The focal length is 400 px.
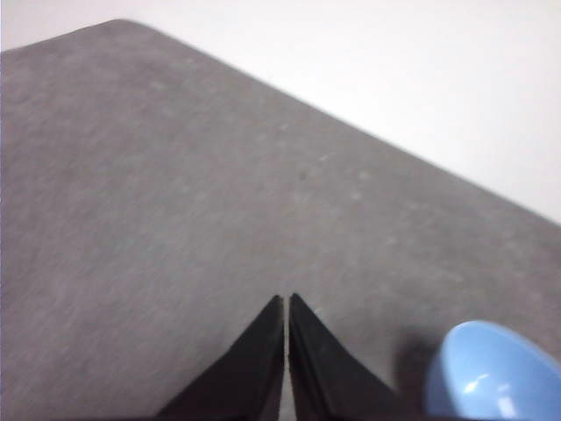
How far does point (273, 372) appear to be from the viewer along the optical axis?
96 millimetres

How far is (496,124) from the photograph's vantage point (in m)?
0.709

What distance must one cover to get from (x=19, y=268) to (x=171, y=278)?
3.44 inches

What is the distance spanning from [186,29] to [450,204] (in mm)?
508

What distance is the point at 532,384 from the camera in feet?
0.992

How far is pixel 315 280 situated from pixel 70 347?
19.1cm

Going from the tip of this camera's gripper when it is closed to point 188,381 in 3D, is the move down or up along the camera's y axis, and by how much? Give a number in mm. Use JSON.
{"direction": "down", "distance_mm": 66}

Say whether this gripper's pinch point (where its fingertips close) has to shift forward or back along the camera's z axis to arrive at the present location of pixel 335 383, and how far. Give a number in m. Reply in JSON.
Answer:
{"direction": "back", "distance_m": 0.048}

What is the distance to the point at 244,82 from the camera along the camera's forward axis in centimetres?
65.6

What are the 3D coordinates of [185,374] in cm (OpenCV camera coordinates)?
(-5.8, 9.3, 22.7)

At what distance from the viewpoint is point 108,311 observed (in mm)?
235

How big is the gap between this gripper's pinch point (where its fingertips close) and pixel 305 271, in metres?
0.223

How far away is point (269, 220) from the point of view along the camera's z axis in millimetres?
379

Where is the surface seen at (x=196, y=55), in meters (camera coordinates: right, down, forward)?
(-0.147, -0.253, 0.651)

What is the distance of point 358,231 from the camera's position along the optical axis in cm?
43.7

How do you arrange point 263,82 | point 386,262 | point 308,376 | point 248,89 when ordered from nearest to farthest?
point 308,376
point 386,262
point 248,89
point 263,82

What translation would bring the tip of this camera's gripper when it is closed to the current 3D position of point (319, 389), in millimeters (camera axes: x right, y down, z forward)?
(5, 3, -49)

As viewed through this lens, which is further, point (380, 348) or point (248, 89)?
point (248, 89)

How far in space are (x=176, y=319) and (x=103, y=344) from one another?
0.045 m

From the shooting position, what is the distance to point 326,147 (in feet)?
1.942

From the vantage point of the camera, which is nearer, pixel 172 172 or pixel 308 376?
pixel 308 376

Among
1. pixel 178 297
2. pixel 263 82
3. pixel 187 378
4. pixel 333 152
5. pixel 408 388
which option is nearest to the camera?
pixel 187 378

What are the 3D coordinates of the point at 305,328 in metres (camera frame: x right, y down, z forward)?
(0.004, 0.029, 0.097)

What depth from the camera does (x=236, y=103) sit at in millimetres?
571

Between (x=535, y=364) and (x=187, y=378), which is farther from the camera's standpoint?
(x=535, y=364)

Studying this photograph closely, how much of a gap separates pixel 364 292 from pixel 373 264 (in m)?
0.050

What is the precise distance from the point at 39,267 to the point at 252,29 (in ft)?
1.736
